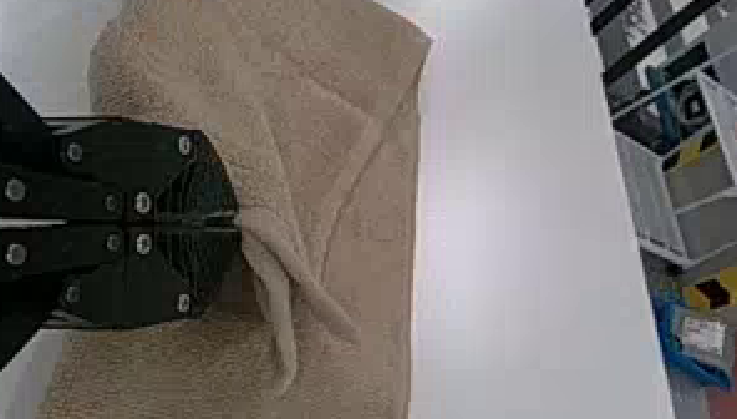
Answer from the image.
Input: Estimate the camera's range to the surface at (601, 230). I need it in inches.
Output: Maybe 19.0 inches.
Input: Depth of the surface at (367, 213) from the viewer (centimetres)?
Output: It's roughly 34.1 centimetres from the lens.
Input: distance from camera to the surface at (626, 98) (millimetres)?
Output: The surface at (626, 98) sits about 2544 millimetres away.
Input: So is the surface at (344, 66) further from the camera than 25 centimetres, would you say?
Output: yes
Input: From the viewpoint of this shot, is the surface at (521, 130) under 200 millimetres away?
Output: no
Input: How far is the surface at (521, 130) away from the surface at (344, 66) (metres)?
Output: Straight line: 0.193 metres.
